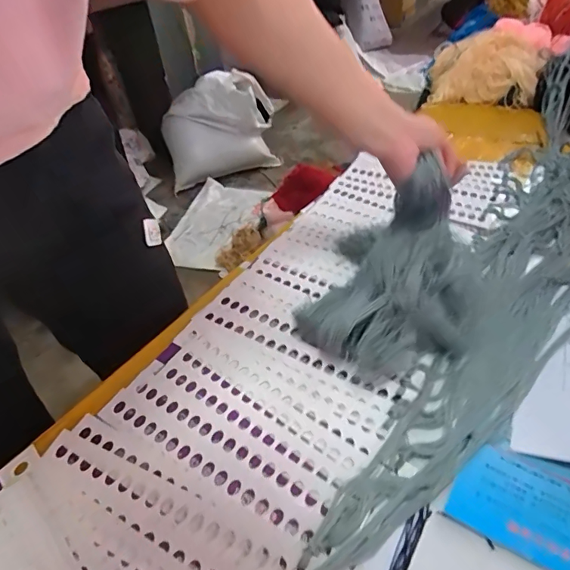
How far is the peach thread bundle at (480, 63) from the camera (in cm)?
90.3
